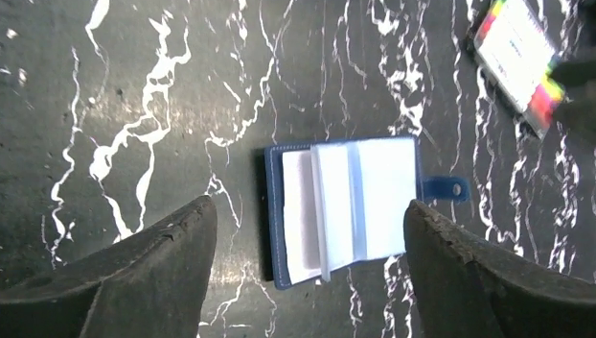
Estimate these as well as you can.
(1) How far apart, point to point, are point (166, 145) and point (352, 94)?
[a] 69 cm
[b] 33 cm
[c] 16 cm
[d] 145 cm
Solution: [c] 16 cm
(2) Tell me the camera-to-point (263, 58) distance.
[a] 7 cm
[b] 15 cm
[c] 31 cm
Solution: [c] 31 cm
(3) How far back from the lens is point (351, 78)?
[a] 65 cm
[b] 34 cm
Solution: [b] 34 cm
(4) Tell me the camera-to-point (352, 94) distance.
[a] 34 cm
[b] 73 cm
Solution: [a] 34 cm
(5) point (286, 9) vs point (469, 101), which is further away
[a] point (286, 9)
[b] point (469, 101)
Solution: [b] point (469, 101)
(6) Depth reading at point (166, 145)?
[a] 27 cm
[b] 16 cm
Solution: [a] 27 cm
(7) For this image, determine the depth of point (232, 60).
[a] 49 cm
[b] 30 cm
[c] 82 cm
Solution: [b] 30 cm
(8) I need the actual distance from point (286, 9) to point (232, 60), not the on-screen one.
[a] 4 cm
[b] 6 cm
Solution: [b] 6 cm
